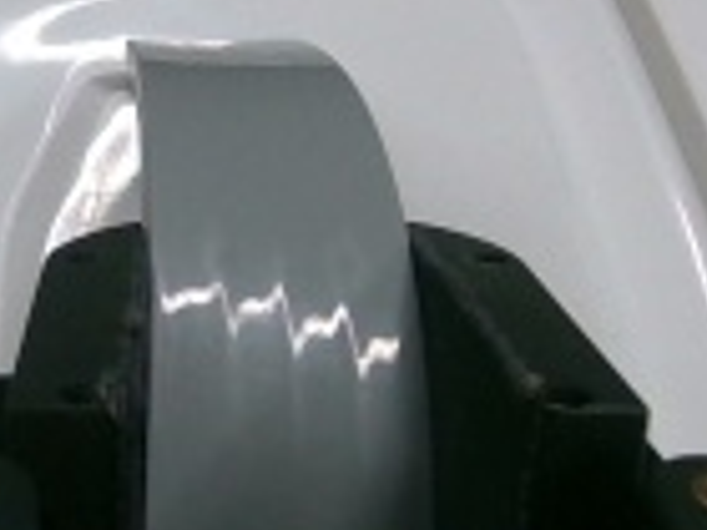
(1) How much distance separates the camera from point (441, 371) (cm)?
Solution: Close to 9.2 centimeters.
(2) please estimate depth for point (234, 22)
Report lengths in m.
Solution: 0.207 meters.
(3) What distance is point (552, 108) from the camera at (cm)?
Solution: Close to 19.9 centimeters.
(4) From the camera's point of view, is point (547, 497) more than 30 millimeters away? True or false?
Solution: True
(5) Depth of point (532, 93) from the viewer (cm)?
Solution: Looks like 20.0 centimeters.
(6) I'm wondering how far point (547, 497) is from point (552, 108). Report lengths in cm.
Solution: About 13.0 centimeters, straight-line.
